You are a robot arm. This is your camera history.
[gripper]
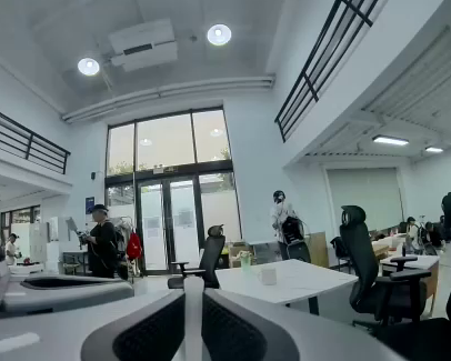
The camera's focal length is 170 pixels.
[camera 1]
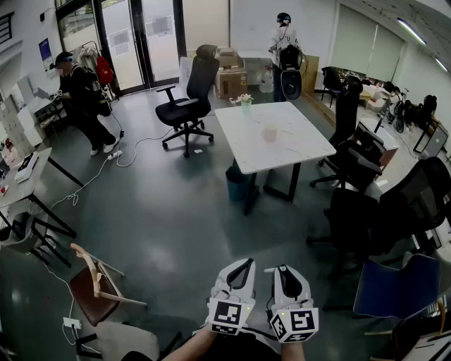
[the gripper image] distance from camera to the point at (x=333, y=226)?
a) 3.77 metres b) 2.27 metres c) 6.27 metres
a)
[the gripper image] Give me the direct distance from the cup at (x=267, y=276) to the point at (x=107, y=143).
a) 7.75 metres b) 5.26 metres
b)
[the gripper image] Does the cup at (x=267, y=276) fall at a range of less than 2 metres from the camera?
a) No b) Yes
b)
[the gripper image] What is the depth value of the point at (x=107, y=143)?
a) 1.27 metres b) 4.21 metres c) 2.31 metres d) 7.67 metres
b)
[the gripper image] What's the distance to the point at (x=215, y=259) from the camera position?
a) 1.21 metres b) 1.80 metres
b)
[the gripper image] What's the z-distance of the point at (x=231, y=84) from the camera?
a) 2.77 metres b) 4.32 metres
b)
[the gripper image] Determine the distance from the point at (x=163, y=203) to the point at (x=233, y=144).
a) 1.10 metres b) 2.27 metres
b)
